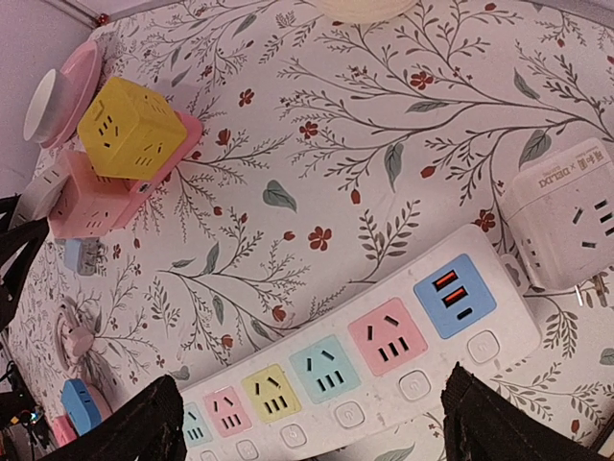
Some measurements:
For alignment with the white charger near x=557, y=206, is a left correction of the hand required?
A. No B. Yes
A. No
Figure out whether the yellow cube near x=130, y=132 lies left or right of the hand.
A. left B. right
A. left
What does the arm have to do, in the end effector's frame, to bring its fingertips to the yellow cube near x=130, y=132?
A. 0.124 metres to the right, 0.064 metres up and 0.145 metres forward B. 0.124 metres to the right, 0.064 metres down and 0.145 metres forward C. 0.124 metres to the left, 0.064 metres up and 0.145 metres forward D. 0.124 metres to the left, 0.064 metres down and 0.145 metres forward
C. 0.124 metres to the left, 0.064 metres up and 0.145 metres forward
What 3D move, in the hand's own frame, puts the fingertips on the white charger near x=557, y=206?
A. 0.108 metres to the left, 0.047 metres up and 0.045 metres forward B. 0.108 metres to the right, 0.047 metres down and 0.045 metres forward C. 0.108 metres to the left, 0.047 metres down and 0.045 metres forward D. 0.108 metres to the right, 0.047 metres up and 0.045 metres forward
D. 0.108 metres to the right, 0.047 metres up and 0.045 metres forward
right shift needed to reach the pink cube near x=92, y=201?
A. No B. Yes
A. No
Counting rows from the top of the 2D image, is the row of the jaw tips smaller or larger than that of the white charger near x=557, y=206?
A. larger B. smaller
A. larger
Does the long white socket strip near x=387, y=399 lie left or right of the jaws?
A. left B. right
B. right
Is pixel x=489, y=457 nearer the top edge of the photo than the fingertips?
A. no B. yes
A. no
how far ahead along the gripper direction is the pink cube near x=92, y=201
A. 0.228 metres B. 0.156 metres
B. 0.156 metres
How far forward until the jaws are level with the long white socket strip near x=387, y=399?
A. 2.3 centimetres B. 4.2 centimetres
B. 4.2 centimetres
